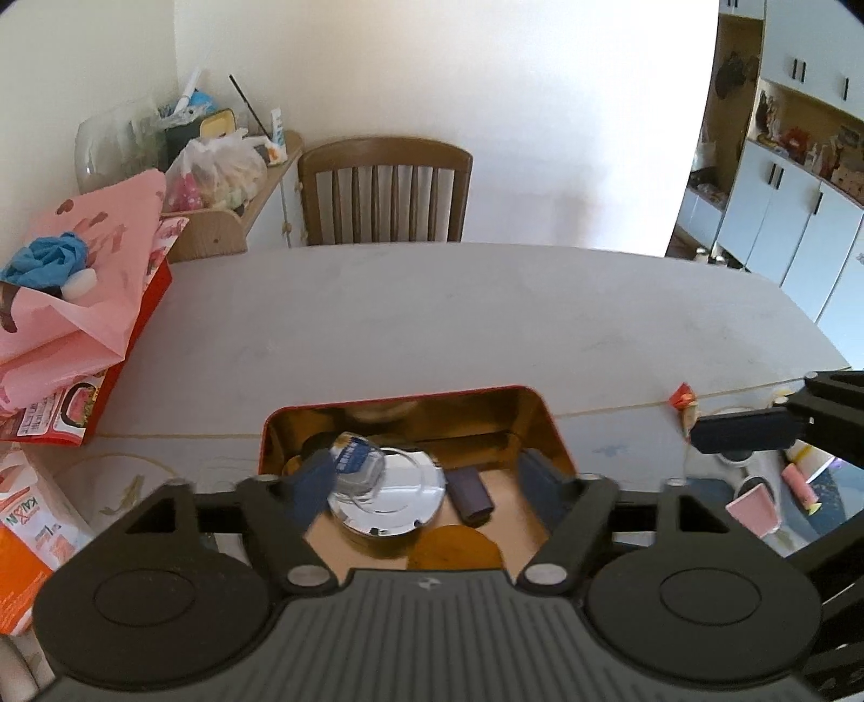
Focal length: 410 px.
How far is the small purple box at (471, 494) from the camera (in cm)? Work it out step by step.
Actual size ≈ 2.4 cm
Edges: (452, 504), (485, 487)
Size in the image = √((485 - 452)² + (504 - 487)²) = 37 px
Distance = focal length · actual size / size in the image = 410 · 2.4 / 37 = 26.6 cm
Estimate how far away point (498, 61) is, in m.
0.86
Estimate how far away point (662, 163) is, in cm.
109.0
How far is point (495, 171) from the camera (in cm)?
108.7
